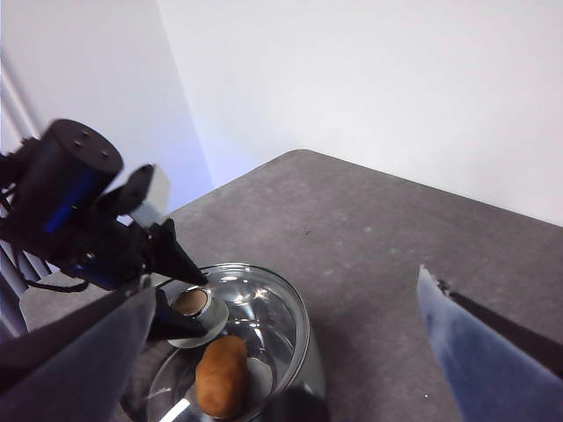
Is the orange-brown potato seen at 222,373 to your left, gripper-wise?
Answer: yes
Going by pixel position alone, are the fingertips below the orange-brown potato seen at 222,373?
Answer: no
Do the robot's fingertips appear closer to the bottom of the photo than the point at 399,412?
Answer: no
